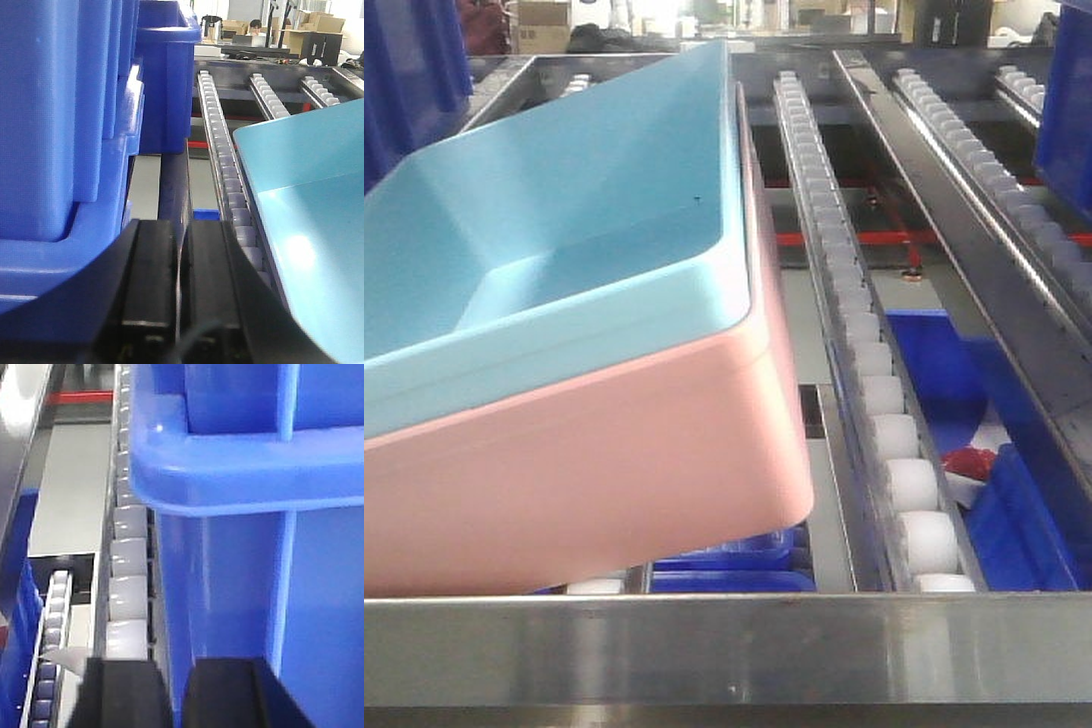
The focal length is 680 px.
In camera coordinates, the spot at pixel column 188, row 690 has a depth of 10.4 cm.
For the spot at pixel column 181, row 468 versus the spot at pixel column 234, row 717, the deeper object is the spot at pixel column 181, row 468.
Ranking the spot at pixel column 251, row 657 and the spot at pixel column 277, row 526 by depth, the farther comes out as the spot at pixel column 251, row 657.
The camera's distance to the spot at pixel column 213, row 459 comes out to 18.1 cm.
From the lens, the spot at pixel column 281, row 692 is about 10.3 cm away.
